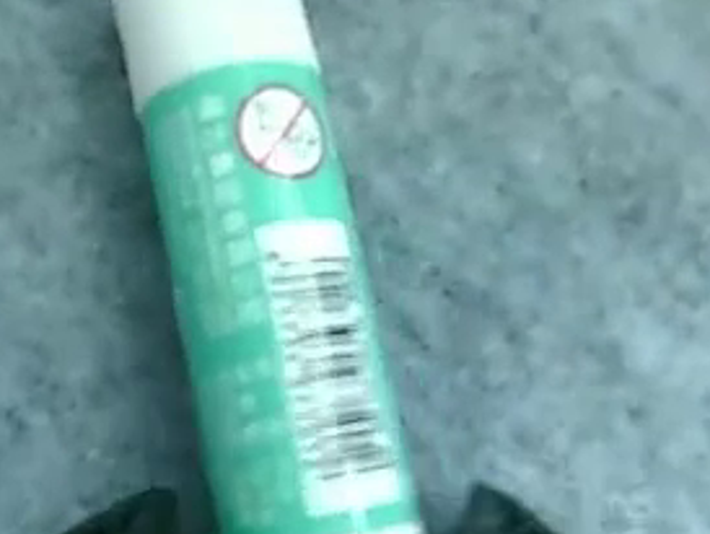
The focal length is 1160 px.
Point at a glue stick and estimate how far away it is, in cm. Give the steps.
Pixel: (260, 307)
Edge pixels: (175, 292), (364, 257)
Size in the image = sqrt((364 - 175)^2 + (292 - 257)^2) = 192 px
Actual size ≈ 2.0 cm
Depth = focal length * actual size / size in the image = 1160 * 2.0 / 192 = 12.1 cm
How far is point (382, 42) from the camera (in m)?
0.137
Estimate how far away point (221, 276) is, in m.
0.117
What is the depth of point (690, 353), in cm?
13.1
